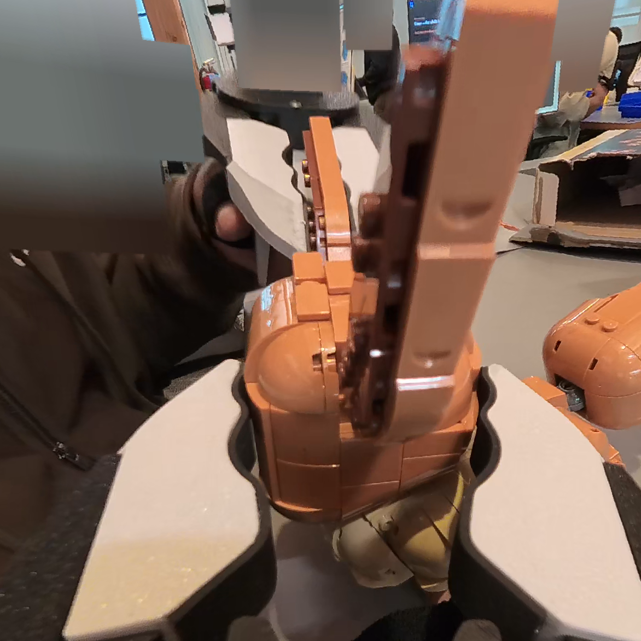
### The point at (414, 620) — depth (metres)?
0.153

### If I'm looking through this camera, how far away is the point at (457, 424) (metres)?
0.108

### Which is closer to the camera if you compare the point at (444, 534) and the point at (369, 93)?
point at (444, 534)

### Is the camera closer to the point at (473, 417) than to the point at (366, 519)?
yes

